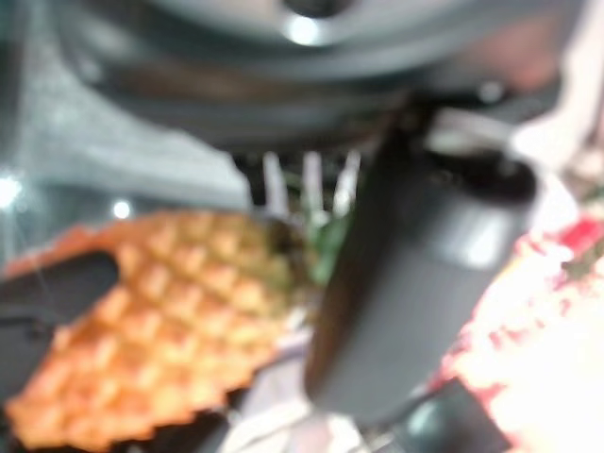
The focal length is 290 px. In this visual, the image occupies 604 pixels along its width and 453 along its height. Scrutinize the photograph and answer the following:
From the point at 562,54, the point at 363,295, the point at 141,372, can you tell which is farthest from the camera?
the point at 141,372

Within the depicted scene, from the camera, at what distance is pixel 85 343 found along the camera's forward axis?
0.10 m

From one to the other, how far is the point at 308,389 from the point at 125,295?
7.5 cm

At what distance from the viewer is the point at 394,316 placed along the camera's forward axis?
0.06 m

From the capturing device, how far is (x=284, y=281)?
0.397 ft

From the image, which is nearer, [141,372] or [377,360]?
[377,360]

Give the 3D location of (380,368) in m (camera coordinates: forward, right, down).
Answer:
(0.074, 0.017, 0.034)

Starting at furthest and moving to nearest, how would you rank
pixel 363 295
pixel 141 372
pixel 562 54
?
pixel 141 372 > pixel 363 295 > pixel 562 54

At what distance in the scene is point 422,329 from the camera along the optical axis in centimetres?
6.1

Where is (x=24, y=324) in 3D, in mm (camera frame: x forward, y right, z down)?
(86, -89, 26)

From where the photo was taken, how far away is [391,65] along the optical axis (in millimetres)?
44

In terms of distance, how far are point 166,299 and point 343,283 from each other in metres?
0.07

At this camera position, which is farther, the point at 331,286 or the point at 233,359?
the point at 233,359

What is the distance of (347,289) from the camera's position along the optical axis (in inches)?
2.68

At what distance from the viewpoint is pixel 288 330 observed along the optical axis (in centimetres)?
12.6

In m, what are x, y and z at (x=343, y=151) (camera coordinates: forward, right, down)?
(0.071, 0.007, -0.021)

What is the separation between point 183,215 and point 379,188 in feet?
0.32

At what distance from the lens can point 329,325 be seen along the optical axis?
7.7 centimetres

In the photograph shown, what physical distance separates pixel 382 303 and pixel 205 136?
0.06 meters

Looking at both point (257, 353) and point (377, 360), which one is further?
point (257, 353)

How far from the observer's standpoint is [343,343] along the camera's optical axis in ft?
0.24

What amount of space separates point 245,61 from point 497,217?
45 millimetres

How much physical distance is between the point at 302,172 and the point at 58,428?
5.47 inches
